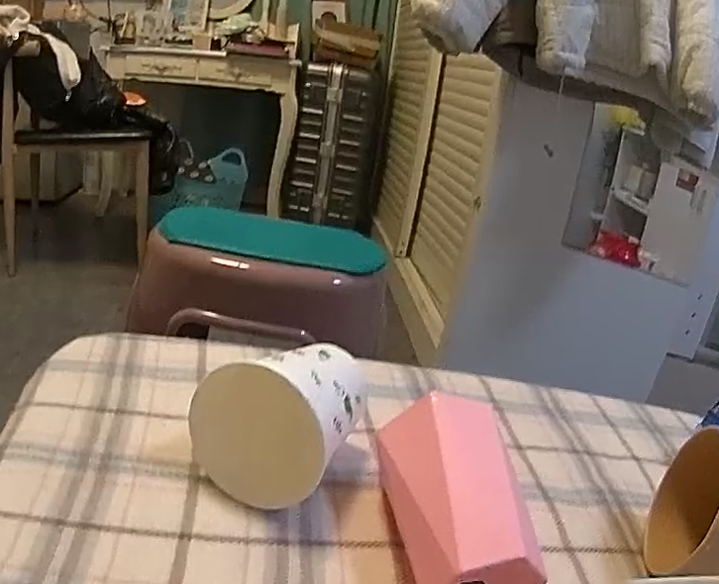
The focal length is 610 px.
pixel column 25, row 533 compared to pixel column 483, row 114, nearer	pixel column 25, row 533
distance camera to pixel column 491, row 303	134 centimeters
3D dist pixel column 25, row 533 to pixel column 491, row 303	121 centimeters
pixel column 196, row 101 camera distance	237 centimeters
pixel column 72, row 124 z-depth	160 centimeters
